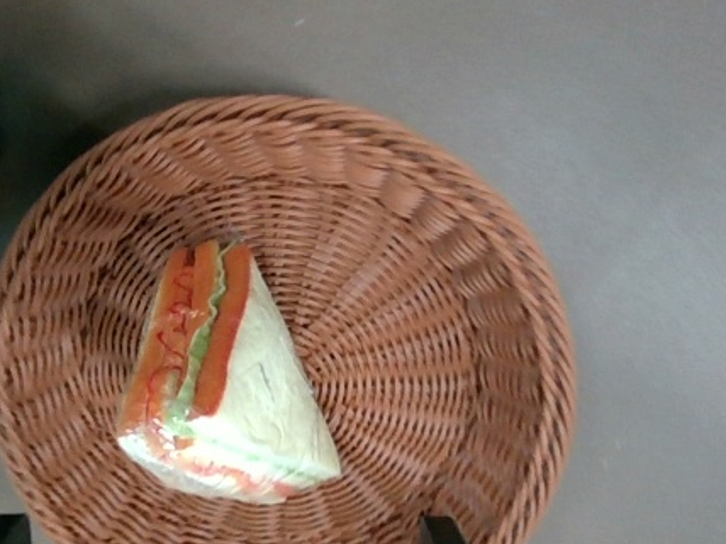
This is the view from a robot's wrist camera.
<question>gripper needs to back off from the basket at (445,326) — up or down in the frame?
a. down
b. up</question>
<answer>a.</answer>
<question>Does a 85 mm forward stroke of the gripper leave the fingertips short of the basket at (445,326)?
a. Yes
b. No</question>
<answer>a.</answer>
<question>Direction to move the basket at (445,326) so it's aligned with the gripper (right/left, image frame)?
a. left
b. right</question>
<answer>a.</answer>
